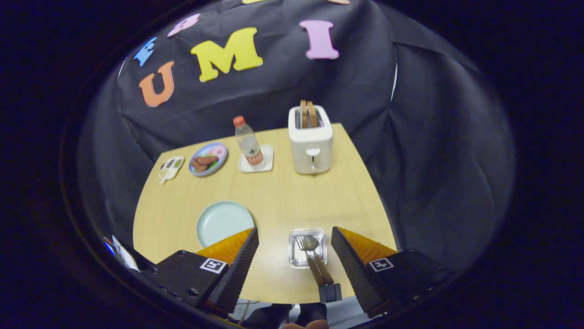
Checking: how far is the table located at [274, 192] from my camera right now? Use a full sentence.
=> From the lens, the table located at [274, 192] is about 453 millimetres away.
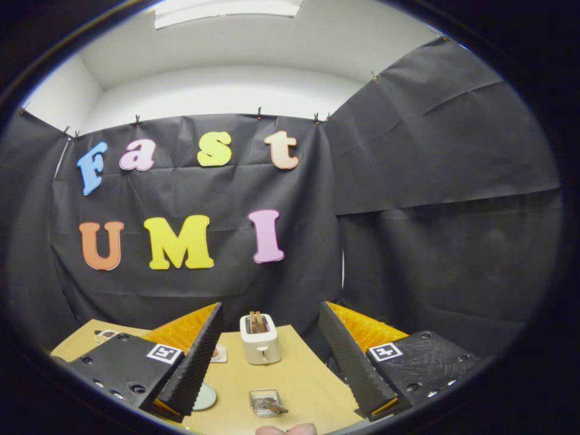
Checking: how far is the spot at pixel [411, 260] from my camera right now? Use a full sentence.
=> From the lens, the spot at pixel [411, 260] is about 624 millimetres away.
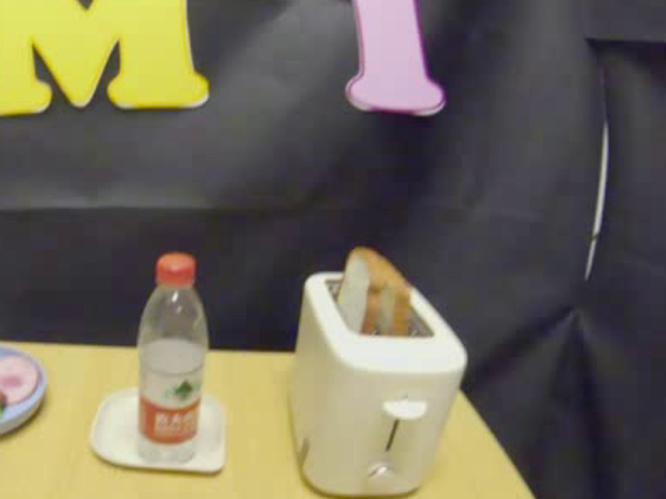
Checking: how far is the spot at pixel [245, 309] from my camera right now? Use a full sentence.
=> From the lens, the spot at pixel [245, 309] is about 824 millimetres away.
